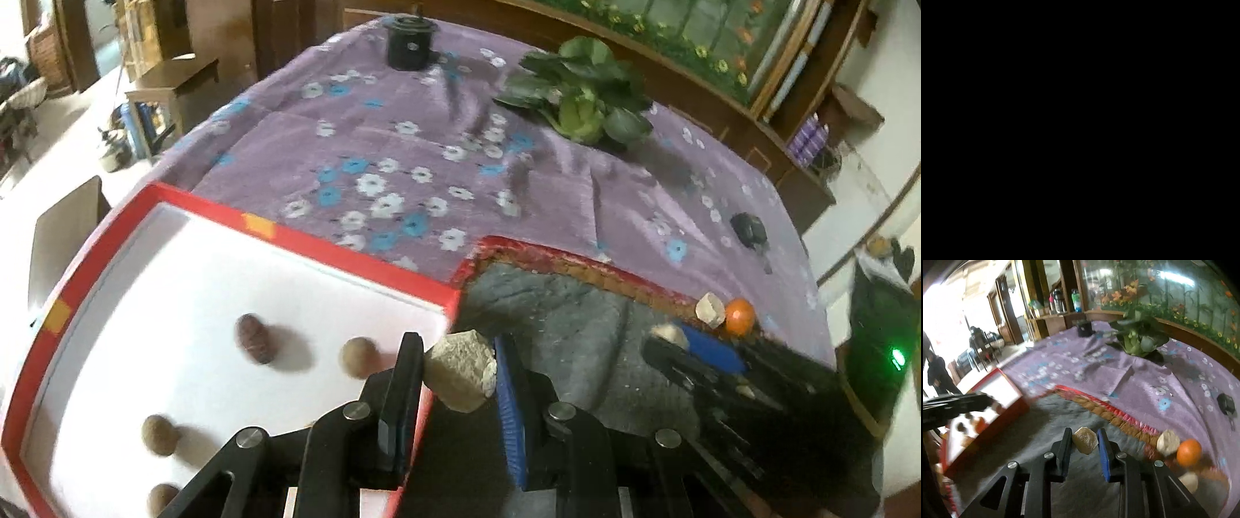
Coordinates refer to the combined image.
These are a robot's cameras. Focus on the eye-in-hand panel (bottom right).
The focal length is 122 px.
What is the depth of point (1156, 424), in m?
0.146
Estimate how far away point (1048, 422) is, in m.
0.178
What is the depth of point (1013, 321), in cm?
259.5
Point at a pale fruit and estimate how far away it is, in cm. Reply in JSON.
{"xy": [1168, 442], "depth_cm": 10.9}
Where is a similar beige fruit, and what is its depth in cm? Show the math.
Pixel: (1085, 440)
Edge pixels: (1076, 431), (1094, 449)
Apparent span = sqrt((1094 - 1076)^2 + (449 - 431)^2) = 25 px
Actual span: about 2.4 cm
Distance from the camera = focal length * actual span / apparent span = 122 * 2.4 / 25 = 11.7 cm
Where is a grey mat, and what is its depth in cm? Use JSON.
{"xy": [1049, 418], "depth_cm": 18.2}
